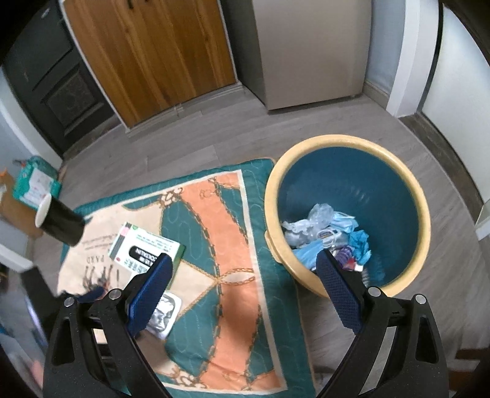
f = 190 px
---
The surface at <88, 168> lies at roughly 85.1 cm from the camera.
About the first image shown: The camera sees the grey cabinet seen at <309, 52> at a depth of 51.0 cm.
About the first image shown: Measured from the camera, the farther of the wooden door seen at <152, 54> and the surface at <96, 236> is the wooden door seen at <152, 54>.
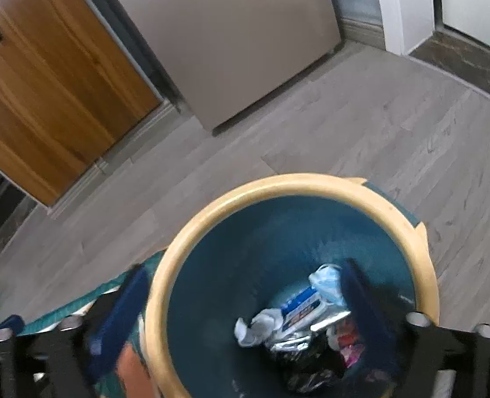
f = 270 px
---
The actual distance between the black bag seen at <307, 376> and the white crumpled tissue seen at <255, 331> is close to 10.3 cm.
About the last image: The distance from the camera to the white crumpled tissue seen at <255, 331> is 35.8 cm.
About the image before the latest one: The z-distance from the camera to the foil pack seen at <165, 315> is 20.7 cm.
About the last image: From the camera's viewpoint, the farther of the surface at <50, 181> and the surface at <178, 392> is the surface at <50, 181>.
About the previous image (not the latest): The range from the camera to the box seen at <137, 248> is 24.6 cm.
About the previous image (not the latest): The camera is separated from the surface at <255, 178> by 29.0 cm.
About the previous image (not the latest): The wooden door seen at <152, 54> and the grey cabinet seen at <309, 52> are 62.4 cm apart.
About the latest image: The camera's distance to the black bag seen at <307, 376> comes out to 31.7 cm.
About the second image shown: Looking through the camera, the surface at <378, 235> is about 22.6 cm away.
